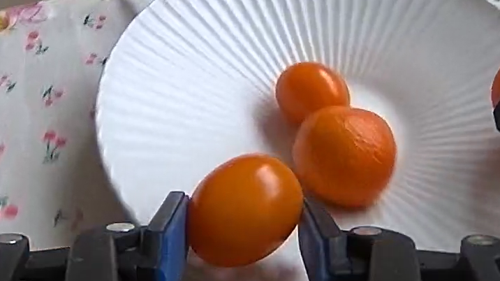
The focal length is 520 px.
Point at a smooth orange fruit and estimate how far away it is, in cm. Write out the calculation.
Location: (246, 209)
Endpoints: (213, 171), (273, 252)
Size in the image = √((273 − 213)² + (252 − 171)²) = 101 px
Physical size ≈ 2.9 cm
Distance = focal length × physical size ÷ size in the image = 520 × 2.9 ÷ 101 = 14.9 cm
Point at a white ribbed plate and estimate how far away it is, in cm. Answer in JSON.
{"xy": [399, 7], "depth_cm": 27.6}
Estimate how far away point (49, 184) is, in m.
0.22
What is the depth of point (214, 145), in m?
0.22
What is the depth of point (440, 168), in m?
0.22
